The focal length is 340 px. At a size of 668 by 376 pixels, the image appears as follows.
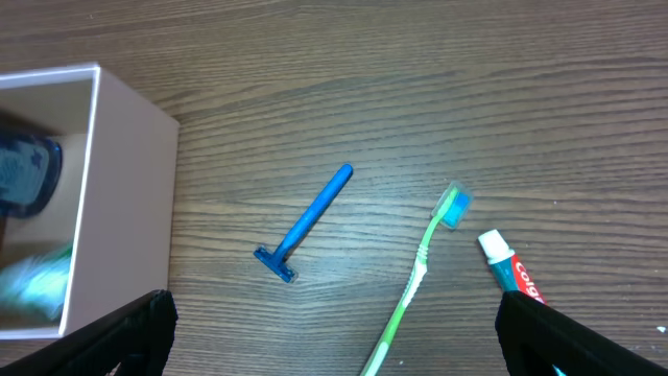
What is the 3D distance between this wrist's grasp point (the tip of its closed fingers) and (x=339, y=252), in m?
0.20

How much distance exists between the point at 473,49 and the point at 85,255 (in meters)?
0.36

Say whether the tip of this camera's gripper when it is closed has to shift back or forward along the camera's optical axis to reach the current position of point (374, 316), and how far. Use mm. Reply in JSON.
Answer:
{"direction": "forward", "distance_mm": 183}

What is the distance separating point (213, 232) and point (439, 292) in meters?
0.21

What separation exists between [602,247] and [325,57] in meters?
0.29

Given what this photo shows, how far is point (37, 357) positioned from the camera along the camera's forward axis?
0.195 feet

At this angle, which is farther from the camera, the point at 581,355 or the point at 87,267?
the point at 87,267

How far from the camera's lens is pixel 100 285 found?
0.23m

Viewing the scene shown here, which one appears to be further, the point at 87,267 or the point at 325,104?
the point at 325,104

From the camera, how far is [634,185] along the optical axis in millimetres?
276

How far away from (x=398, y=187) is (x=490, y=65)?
0.15 meters

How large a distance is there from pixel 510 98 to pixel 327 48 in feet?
0.60

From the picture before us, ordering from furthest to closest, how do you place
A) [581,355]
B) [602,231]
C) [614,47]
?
[614,47], [602,231], [581,355]

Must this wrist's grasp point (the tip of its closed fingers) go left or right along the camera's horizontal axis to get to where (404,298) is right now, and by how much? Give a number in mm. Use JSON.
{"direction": "right", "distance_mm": 60}

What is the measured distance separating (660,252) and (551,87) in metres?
0.16

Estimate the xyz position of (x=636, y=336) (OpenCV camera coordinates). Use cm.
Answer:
(22.7, 11.2, 25.0)

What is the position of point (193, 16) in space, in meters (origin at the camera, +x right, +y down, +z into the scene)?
(-0.155, -0.192, 0.379)

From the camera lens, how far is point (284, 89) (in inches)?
13.39

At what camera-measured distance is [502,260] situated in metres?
0.26

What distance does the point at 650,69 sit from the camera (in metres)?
0.30

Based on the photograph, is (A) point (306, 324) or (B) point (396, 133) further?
(B) point (396, 133)

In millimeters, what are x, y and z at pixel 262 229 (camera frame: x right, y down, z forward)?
(-62, 39, 308)

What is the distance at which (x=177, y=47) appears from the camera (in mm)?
371

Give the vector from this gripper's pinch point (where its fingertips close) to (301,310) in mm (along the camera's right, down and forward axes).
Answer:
(-25, 70, 191)

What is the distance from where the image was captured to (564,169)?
28.6 centimetres

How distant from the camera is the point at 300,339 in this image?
281 millimetres

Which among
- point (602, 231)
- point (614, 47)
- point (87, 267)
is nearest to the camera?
point (87, 267)
